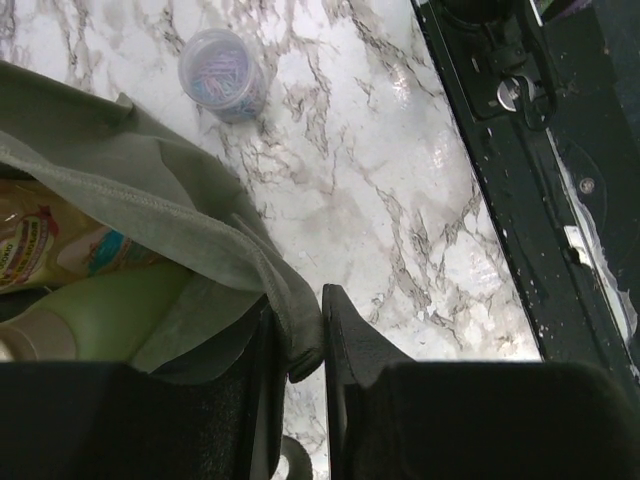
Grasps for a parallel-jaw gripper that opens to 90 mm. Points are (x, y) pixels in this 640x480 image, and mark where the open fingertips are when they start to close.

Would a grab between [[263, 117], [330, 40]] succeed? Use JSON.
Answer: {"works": false, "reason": "slips"}

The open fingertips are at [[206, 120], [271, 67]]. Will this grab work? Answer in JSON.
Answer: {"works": true}

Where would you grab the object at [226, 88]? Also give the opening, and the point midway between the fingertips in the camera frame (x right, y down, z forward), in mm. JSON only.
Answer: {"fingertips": [[196, 117], [262, 47]], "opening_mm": 81, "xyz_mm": [-80, -138, 331]}

